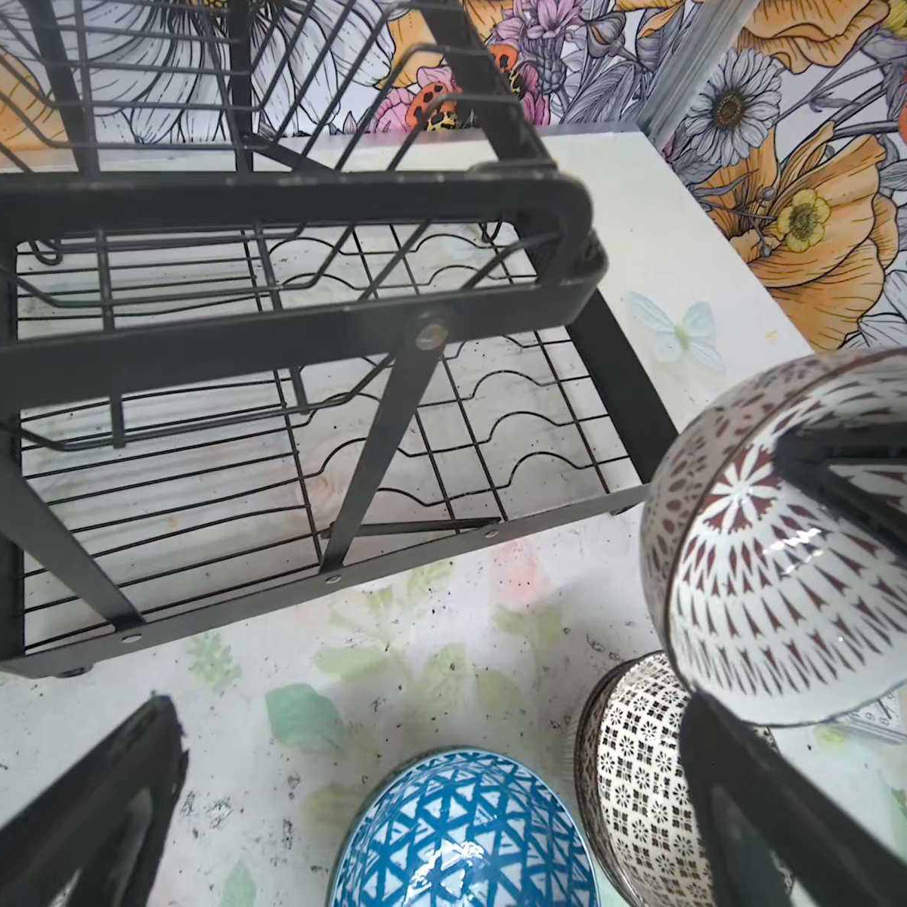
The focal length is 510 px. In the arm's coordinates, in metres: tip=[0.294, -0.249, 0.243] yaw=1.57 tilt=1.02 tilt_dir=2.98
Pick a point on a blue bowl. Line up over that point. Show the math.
Blue bowl: at (463, 833)
Going straight down, the gripper lands at: (328, 751)
Error right in the picture ~ 0.054 m
Error up in the picture ~ -0.030 m
Picture right, in the arm's axes = (cos(yaw), sin(yaw)) = (cos(1.57), sin(1.57)) = (0.001, 1.000)
Picture up, in the arm's axes = (-sin(yaw), cos(yaw)) = (-1.000, 0.001)
Move = error right * picture right + error up * picture up = 0.054 * (0.001, 1.000) + (-0.030) * (-1.000, 0.001) = (0.030, 0.054) m
New position = tip + move = (0.294, -0.249) + (0.030, 0.054) = (0.324, -0.195) m
Length of the move = sqrt(0.030**2 + 0.054**2) = 0.062 m
Lined up to begin with (within 0.02 m)? 0.062 >= 0.02, so no
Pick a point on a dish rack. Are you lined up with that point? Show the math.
Dish rack: at (161, 379)
Going straight down, the gripper lands at: (328, 751)
Error right in the picture ~ -0.058 m
Error up in the picture ~ 0.060 m
Picture right, in the arm's axes = (cos(yaw), sin(yaw)) = (cos(1.57), sin(1.57)) = (0.001, 1.000)
Picture up, in the arm's axes = (-sin(yaw), cos(yaw)) = (-1.000, 0.001)
Move = error right * picture right + error up * picture up = -0.058 * (0.001, 1.000) + 0.060 * (-1.000, 0.001) = (-0.060, -0.058) m
New position = tip + move = (0.294, -0.249) + (-0.060, -0.058) = (0.234, -0.307) m
Length of the move = sqrt((-0.060)**2 + (-0.058)**2) = 0.083 m
Lined up (within 0.02 m)? 0.083 >= 0.02, so no
